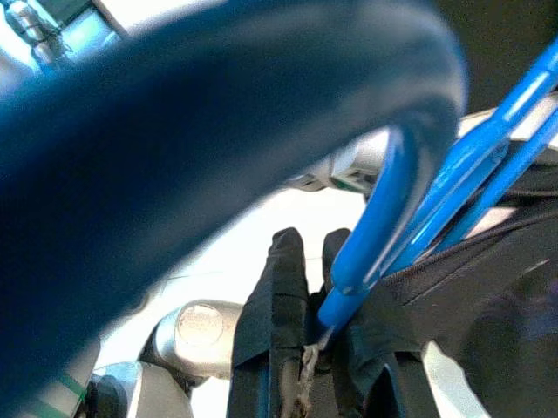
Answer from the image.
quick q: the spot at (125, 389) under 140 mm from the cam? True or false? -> false
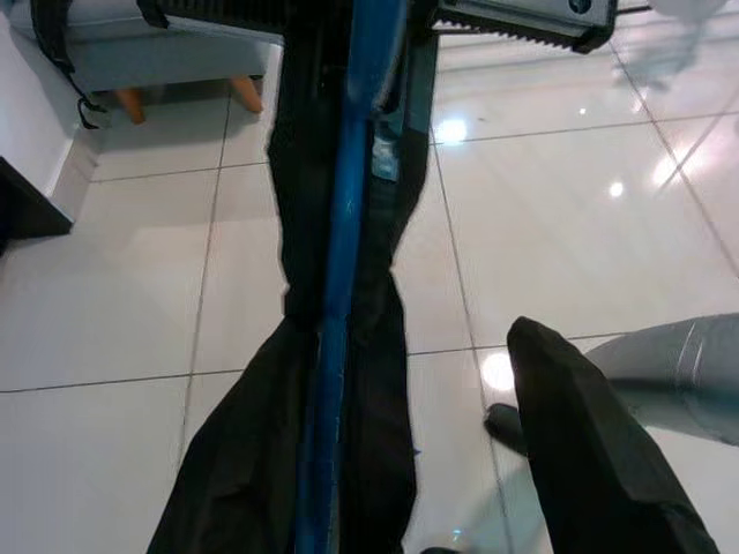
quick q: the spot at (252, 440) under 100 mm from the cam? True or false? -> true
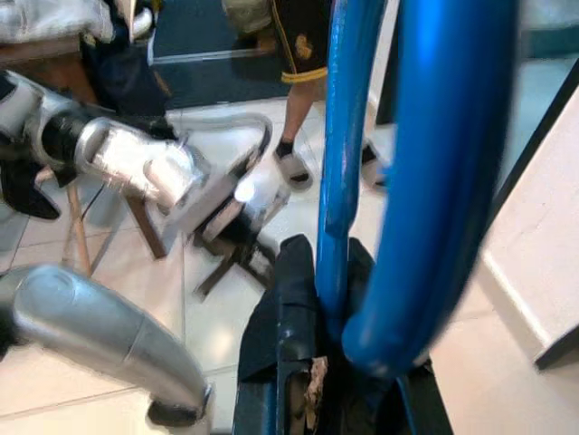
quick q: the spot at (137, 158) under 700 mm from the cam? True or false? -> true
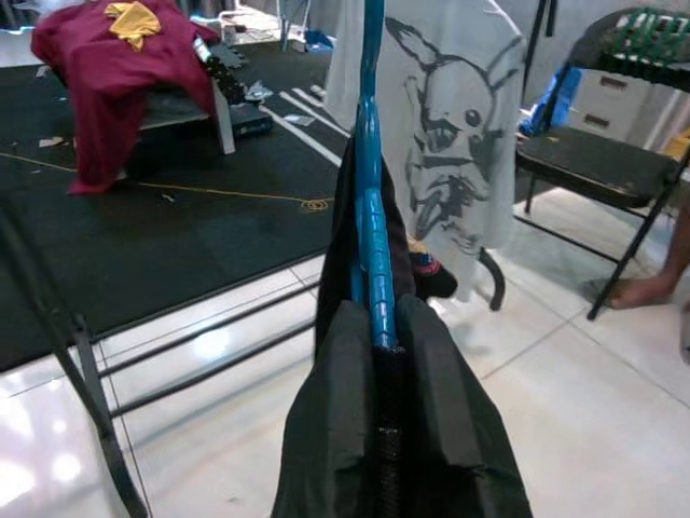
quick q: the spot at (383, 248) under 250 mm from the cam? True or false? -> true
